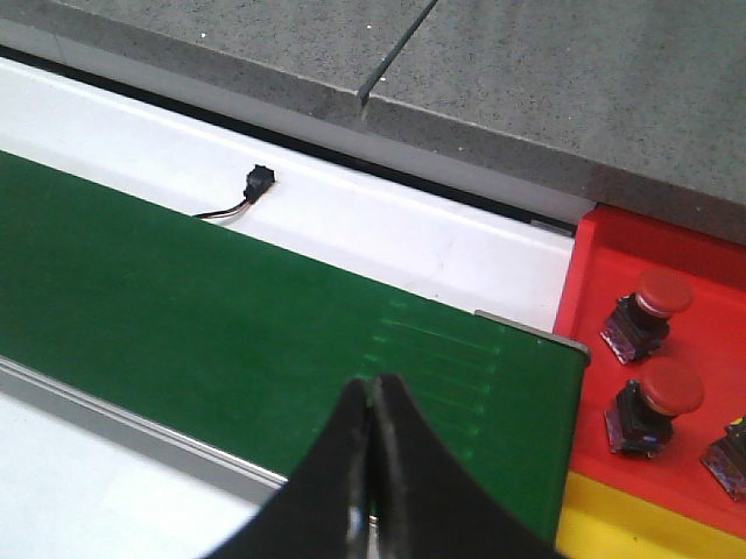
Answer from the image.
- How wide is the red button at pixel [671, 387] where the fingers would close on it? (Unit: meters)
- 0.036 meters
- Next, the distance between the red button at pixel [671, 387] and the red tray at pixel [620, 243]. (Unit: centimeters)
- 19.1 centimeters
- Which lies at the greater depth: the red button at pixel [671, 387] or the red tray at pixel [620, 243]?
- the red tray
